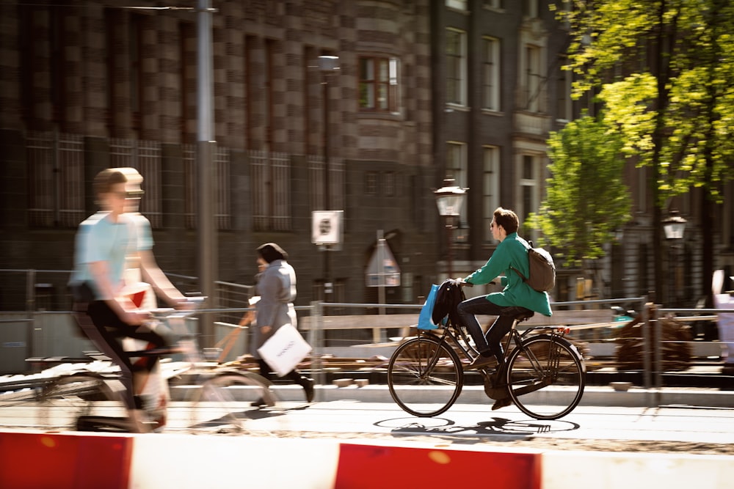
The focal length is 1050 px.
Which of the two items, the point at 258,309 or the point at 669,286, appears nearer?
the point at 258,309

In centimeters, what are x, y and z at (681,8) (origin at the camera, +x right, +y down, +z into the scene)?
(674, -506, 2242)

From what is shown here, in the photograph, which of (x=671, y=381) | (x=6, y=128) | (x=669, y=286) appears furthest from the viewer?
(x=669, y=286)

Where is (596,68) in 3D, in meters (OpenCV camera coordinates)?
(5.22, -4.01, 23.83)

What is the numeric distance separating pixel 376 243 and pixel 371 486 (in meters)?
25.1

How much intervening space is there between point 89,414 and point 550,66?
33.6 meters

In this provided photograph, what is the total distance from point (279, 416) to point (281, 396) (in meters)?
5.14

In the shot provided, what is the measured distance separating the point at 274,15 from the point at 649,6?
9.60 metres

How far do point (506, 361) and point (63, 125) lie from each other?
14936mm

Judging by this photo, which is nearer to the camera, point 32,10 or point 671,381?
point 671,381

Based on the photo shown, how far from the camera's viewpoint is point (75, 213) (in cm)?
2167

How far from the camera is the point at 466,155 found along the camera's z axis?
34438 millimetres

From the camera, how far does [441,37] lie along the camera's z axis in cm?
3269

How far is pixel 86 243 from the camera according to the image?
6328 mm

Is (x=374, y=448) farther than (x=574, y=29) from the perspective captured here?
No

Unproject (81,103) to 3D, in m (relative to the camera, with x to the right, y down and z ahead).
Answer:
(-5.98, -2.95, 21.91)

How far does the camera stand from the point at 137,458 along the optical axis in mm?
5613

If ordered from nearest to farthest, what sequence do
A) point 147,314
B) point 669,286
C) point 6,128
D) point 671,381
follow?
1. point 147,314
2. point 671,381
3. point 6,128
4. point 669,286

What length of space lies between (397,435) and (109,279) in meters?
3.43

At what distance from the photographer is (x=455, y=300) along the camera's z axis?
9289 millimetres

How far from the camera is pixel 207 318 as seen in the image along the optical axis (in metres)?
11.1

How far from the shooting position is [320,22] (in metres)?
28.6

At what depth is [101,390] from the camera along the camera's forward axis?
676 centimetres
